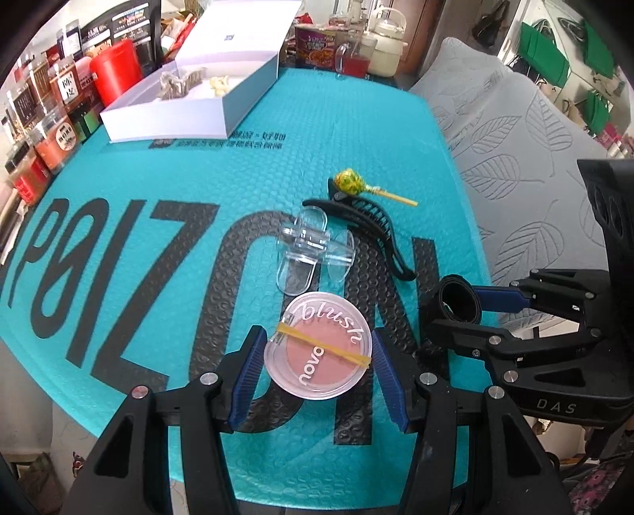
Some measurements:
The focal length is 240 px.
please estimate depth for the point at column 157, row 319
15.2 centimeters.

Let me know how far beyond the point at column 322, row 287 the point at column 355, row 168 sits along the viewing direction.
Just about 6.5 centimeters.

The point at column 489, row 142: less than 70 centimeters from camera? Return a boolean.
true

farther from camera: the point at column 153, row 189 than the point at column 372, row 406? Return a boolean.
true

what is distance of the point at column 154, row 337 to the camera
I'd estimate 14.5 centimeters.

